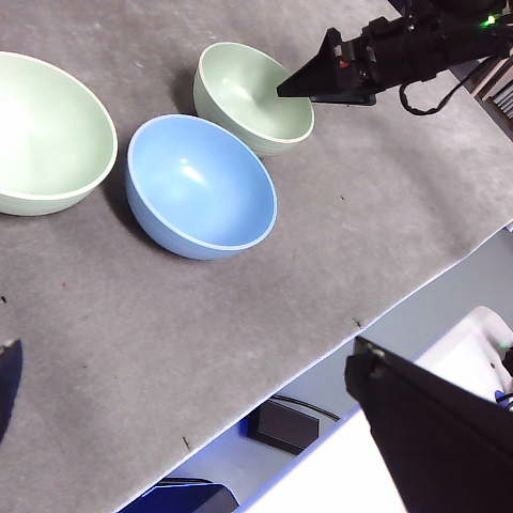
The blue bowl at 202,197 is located 336 mm from the end effector's fingertips.
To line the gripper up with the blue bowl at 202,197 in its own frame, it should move 14 mm to the right and 35 mm down.
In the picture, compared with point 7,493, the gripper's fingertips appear higher.
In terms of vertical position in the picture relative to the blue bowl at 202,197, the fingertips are further down.
